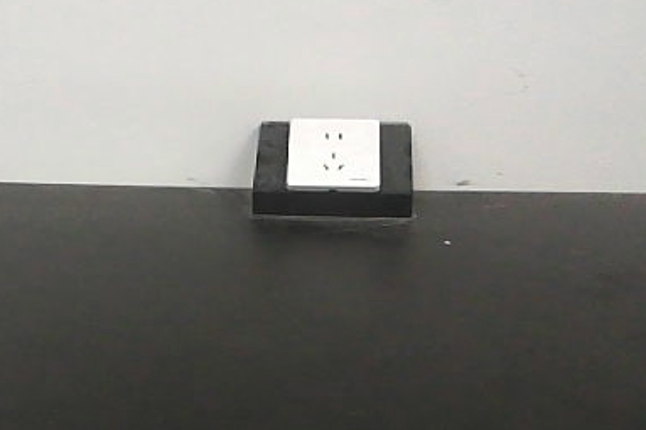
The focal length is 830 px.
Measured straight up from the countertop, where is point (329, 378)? 0.0 cm.
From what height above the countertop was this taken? 24.7 cm.
